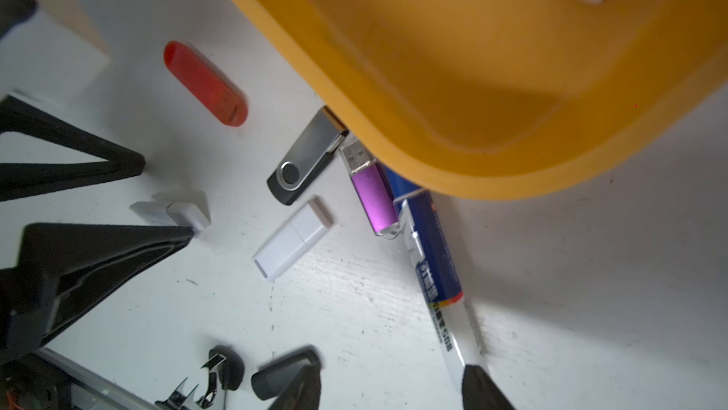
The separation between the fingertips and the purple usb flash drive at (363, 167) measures 9.2 centimetres.
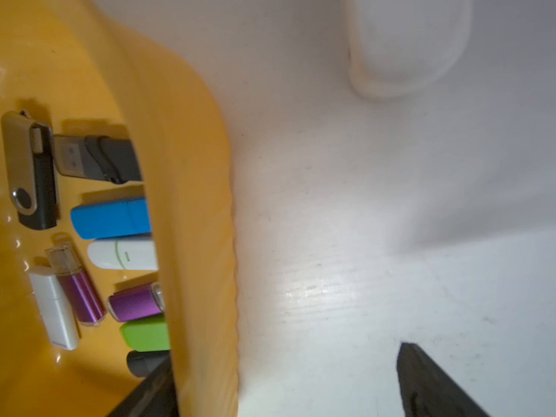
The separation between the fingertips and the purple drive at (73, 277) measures 14.1 centimetres.
